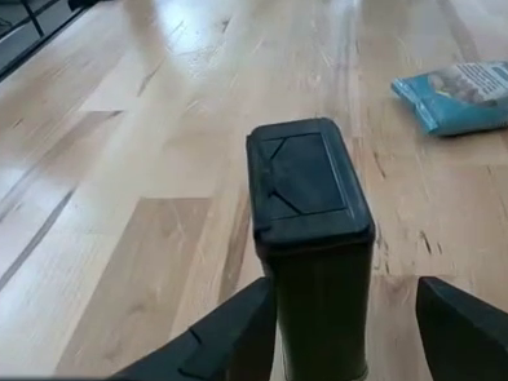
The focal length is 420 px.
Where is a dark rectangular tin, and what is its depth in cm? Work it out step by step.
Pixel: (312, 256)
Opposite edges: (262, 261), (372, 245)
Size in pixels = √((372 − 262)² + (261 − 245)²) = 111 px
Physical size ≈ 2.8 cm
Depth = focal length × physical size ÷ size in pixels = 420 × 2.8 ÷ 111 = 10.6 cm
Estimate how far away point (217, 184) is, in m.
0.26
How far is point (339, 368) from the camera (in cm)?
15.0
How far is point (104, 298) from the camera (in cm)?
20.1
